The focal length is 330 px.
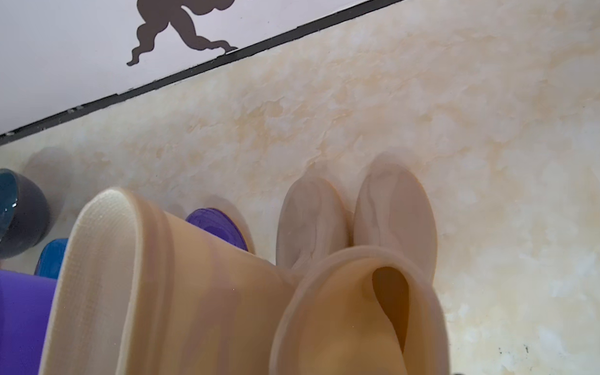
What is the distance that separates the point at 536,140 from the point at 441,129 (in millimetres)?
97

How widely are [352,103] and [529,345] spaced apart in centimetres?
31.9

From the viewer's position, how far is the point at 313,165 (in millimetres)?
429

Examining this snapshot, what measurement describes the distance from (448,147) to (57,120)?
738 millimetres

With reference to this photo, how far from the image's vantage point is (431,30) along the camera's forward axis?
1.397ft

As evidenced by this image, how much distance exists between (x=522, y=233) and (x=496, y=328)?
9.2cm

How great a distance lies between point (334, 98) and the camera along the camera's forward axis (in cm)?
44.9

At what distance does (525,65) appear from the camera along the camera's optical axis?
14.42 inches

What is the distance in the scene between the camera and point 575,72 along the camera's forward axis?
344 millimetres

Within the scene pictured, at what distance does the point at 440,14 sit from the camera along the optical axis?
0.429 meters

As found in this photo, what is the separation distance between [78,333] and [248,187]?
1.041ft

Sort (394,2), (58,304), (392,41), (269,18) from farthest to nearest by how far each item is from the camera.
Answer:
1. (269,18)
2. (394,2)
3. (392,41)
4. (58,304)

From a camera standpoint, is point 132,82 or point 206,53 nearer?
point 206,53

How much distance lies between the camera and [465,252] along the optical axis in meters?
0.328

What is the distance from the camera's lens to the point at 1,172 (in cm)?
56.6

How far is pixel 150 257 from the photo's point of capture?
133 mm

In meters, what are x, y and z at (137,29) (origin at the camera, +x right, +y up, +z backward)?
(-0.253, 0.229, -0.548)

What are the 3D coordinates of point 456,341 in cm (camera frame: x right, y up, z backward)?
(15.6, -14.3, -30.6)

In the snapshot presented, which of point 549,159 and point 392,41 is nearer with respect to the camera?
point 549,159

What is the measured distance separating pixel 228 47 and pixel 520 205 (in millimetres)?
488

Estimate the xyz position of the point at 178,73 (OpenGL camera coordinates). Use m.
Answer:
(-0.212, 0.186, -0.609)

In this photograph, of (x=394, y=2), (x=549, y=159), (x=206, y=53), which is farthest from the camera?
(x=206, y=53)

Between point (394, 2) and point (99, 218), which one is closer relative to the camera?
point (99, 218)
